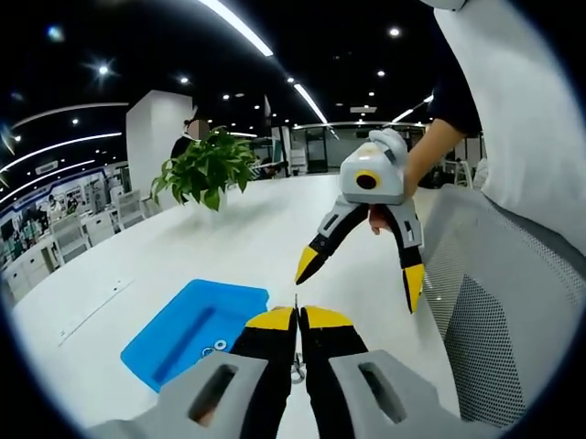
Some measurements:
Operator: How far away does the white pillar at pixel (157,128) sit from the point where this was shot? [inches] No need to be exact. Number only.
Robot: 90
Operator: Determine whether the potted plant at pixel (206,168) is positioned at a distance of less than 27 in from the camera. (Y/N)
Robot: Y
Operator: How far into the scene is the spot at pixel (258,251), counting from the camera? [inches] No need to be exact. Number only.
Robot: 17
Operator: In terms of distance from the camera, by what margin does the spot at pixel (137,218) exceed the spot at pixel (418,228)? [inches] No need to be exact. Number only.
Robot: 73
